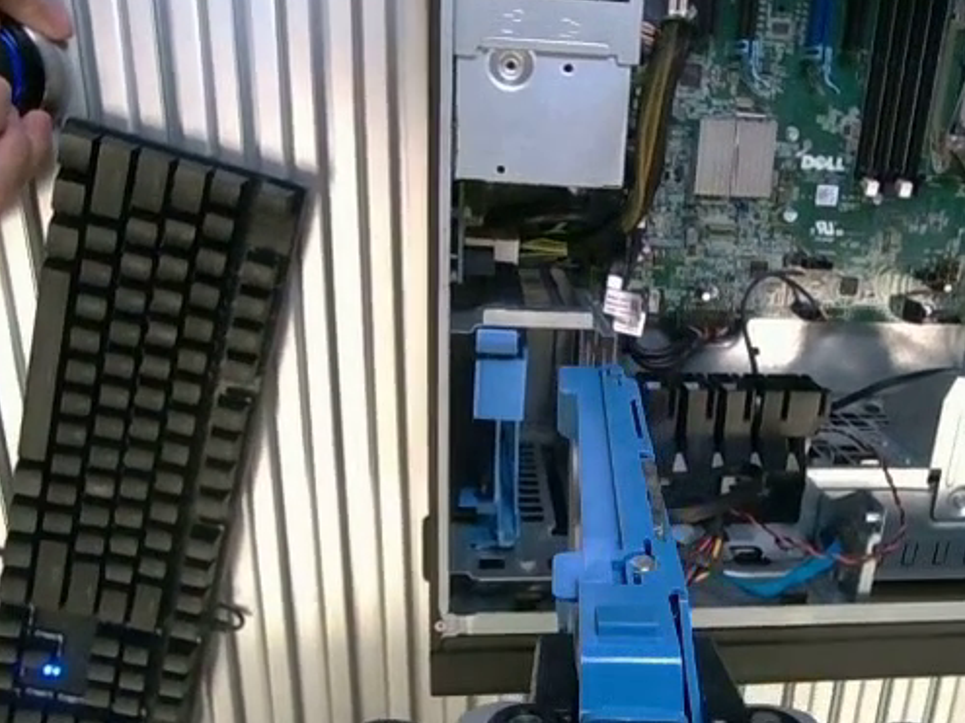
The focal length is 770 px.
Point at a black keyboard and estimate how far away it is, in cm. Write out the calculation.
Pixel: (170, 244)
Edges: (20, 455), (236, 491)
Span in pixels = √((236 − 20)² + (491 − 455)²) = 219 px
Real span ≈ 12.2 cm
Depth = focal length × real span ÷ span in pixels = 770 × 12.2 ÷ 219 = 42.9 cm
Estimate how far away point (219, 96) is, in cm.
42.7
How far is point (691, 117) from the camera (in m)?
0.43
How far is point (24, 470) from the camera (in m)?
0.44
